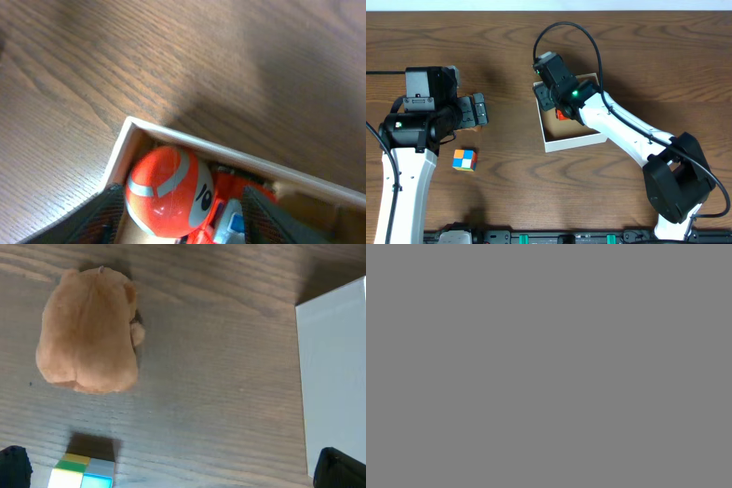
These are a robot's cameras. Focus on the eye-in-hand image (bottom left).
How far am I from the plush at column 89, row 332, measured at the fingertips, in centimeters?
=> 15.2
